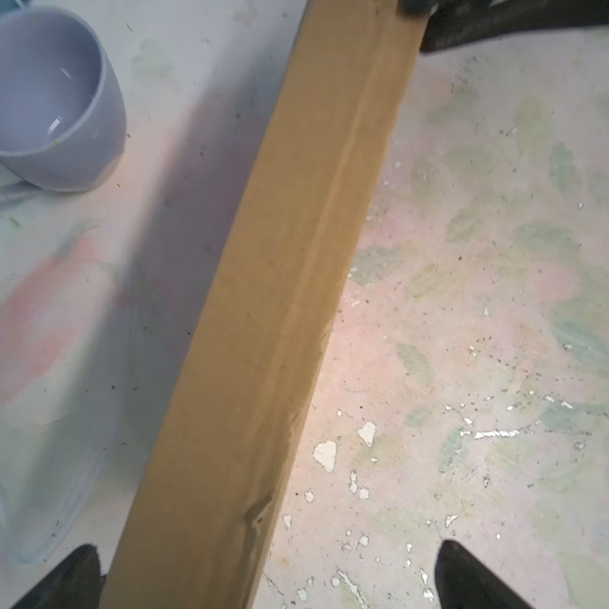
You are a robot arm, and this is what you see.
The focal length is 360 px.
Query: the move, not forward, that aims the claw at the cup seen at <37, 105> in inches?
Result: Left: 7.5 inches and up: 4.7 inches.
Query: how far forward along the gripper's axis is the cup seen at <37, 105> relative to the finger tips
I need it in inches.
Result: 11.4 inches.
